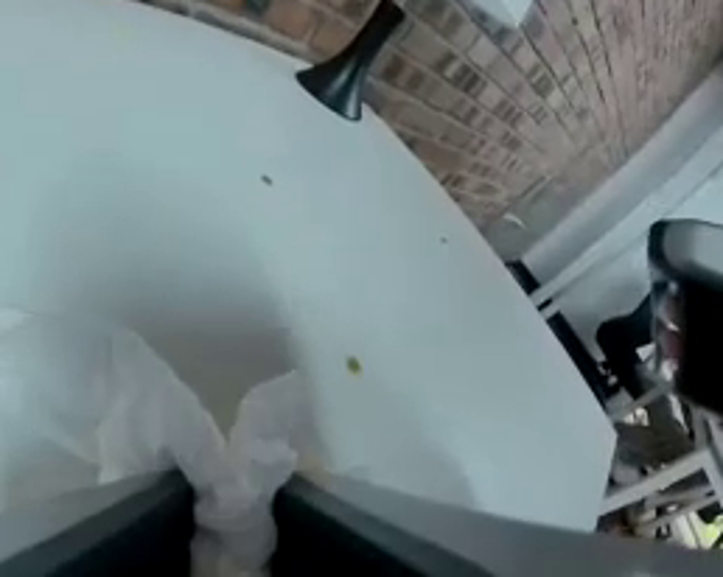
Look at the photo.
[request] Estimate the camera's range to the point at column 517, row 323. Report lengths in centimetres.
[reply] 43.5 cm
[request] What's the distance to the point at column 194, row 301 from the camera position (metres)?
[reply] 0.171 m
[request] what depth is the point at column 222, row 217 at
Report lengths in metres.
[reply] 0.219 m
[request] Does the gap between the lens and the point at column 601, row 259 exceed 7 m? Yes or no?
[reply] No
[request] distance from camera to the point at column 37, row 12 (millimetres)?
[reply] 215 mm
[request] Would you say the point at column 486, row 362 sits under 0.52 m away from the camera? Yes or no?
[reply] Yes
